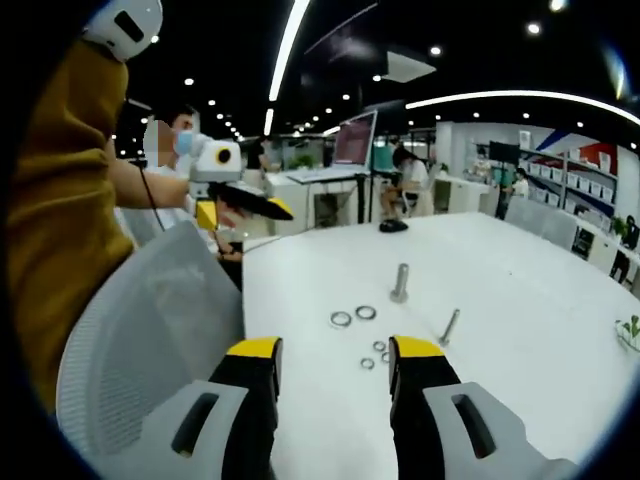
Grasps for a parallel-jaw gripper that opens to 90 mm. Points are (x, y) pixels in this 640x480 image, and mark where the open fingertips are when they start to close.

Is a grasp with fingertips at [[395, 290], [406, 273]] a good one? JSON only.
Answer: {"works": true}

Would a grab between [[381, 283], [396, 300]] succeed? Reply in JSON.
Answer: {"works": false, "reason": "misses"}

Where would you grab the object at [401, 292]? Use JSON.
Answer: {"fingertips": [[388, 285], [413, 277]]}

